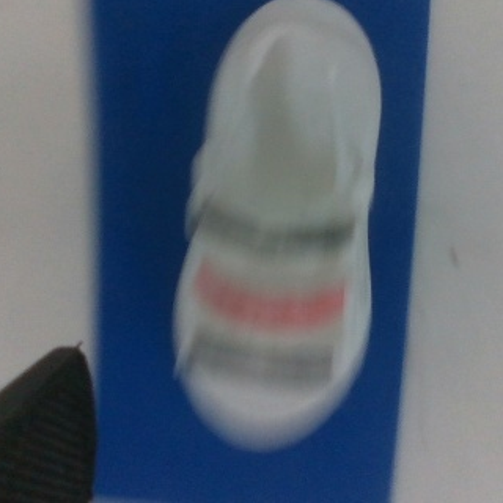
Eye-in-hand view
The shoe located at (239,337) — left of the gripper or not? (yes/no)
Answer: yes
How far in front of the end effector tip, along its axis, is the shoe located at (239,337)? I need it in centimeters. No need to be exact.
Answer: 8 cm
